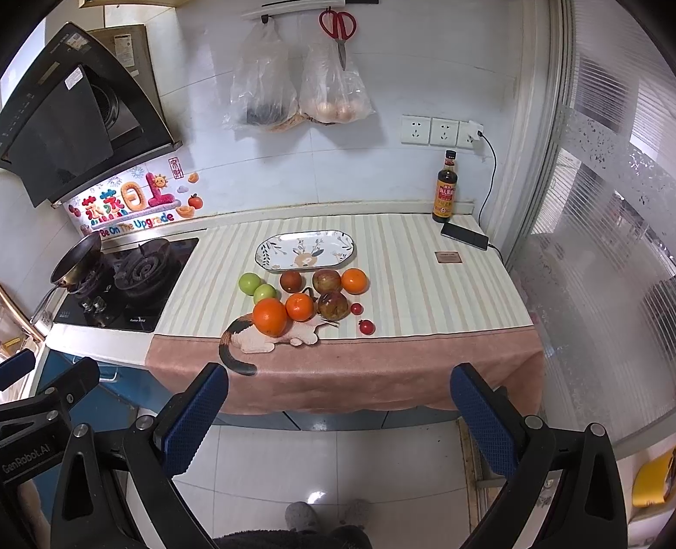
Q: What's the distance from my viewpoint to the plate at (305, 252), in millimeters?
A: The camera is 760 mm from the plate at (305, 252).
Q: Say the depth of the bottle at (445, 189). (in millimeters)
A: I'd estimate 752 mm.
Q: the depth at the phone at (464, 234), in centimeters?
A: Maybe 78 cm.
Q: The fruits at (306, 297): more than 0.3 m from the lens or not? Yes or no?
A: Yes
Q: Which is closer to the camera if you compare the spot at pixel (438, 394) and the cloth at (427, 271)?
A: That's the spot at pixel (438, 394).
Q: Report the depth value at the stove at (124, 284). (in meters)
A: 0.69 m from the camera.
